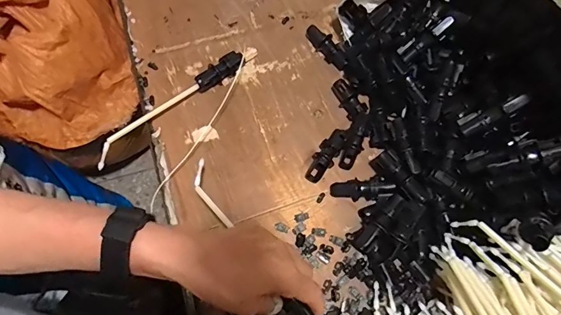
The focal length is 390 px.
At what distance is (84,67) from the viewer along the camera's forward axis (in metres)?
0.683

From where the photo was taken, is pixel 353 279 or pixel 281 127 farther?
pixel 281 127

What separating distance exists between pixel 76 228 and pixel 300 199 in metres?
0.227

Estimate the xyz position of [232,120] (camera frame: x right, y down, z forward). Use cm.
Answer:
(-5.6, -4.4, 45.5)

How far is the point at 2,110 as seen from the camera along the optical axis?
2.452 feet

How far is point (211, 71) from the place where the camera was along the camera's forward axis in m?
0.450

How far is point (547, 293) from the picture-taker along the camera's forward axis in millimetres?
330

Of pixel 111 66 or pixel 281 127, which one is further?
pixel 111 66

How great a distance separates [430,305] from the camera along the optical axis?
0.396m

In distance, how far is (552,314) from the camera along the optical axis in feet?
1.048

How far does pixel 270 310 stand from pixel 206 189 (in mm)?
159

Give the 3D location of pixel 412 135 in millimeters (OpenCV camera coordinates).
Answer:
(140, -23, 409)

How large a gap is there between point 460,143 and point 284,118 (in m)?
0.194

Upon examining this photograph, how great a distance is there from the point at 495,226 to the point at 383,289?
12.8 centimetres

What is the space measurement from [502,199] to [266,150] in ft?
0.810

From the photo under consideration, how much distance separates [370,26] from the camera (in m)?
0.464

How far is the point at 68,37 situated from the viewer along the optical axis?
643 mm

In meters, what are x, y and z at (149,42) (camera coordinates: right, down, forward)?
(-0.162, -0.143, 0.477)

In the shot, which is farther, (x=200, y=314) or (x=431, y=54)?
(x=431, y=54)

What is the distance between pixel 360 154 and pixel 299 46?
16.1 centimetres

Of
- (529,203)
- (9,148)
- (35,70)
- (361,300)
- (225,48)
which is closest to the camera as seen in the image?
(529,203)

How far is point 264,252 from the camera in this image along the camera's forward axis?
30.6 centimetres

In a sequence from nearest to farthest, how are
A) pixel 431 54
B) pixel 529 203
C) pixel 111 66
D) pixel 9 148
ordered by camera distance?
pixel 529 203
pixel 431 54
pixel 111 66
pixel 9 148
